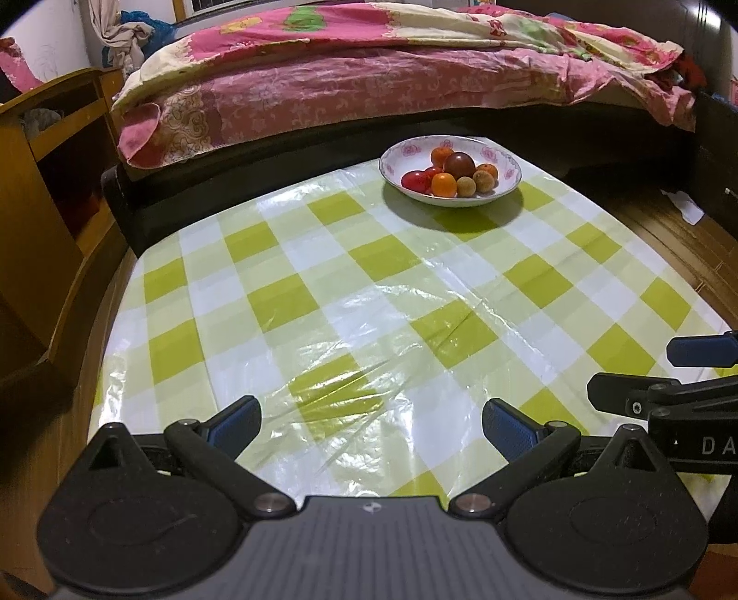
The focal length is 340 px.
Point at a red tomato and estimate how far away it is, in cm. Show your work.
Position in the image: (413, 180)
Edge pixels: (402, 176), (429, 184)
Size in pixels = √((429 - 402)² + (184 - 176)²) = 28 px
True size ≈ 3.3 cm
Depth = focal length · true size / size in pixels = 340 · 3.3 / 28 = 40.1 cm
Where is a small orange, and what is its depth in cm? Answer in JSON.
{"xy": [442, 184], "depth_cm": 37.0}
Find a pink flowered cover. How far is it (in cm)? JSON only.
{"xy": [308, 84], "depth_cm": 37.9}
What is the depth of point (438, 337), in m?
0.274
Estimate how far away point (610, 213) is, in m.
0.830
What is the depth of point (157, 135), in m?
0.337
